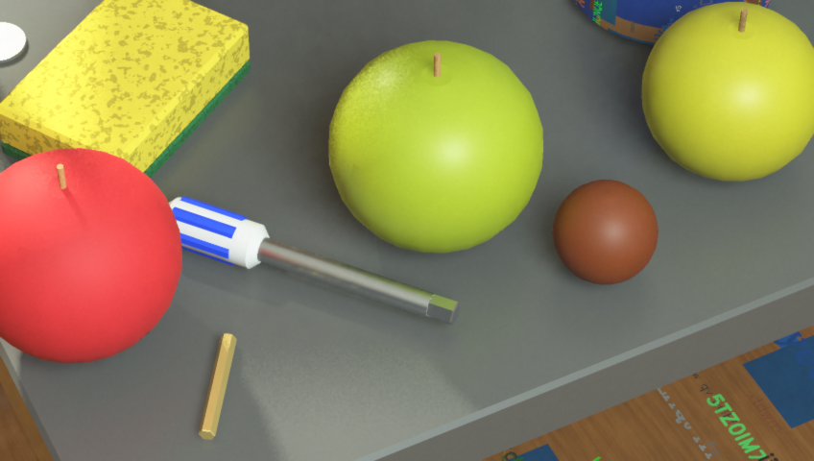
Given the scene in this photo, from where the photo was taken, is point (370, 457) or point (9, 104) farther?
point (9, 104)

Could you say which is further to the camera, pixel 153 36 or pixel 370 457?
pixel 153 36

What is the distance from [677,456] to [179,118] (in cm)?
85.5

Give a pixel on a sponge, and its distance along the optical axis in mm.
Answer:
(128,83), 964 mm

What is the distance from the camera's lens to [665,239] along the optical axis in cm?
94.4

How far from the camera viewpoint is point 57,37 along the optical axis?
1.020m

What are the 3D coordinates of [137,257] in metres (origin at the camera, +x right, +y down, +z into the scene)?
(-0.095, 0.010, 0.860)

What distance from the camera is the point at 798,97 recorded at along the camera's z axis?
3.034ft

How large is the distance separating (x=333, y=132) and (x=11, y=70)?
0.168m

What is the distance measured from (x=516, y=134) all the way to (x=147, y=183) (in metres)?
0.137

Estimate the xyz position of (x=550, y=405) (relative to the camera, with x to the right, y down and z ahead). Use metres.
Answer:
(0.053, 0.065, 0.904)

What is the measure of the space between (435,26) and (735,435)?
0.801m

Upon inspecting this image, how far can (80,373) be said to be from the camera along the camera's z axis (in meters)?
0.899

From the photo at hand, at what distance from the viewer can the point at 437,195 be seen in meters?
0.889

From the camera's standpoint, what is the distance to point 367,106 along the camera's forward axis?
0.898 meters

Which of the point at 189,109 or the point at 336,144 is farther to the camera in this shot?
the point at 189,109

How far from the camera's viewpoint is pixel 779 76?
3.020 ft

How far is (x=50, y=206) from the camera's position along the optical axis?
0.856m
